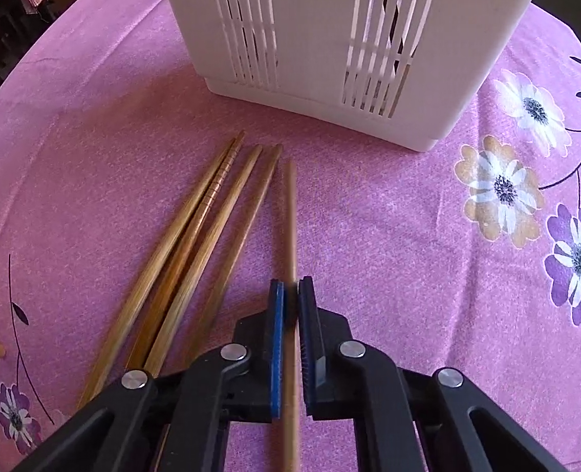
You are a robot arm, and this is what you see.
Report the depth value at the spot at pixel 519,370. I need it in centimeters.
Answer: Roughly 11.5 cm.
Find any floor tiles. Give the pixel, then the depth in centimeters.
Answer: No floor tiles visible.
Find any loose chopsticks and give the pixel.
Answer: 206,249
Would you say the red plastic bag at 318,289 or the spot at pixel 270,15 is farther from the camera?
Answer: Not in the image.
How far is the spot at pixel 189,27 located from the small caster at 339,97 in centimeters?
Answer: Not in view.
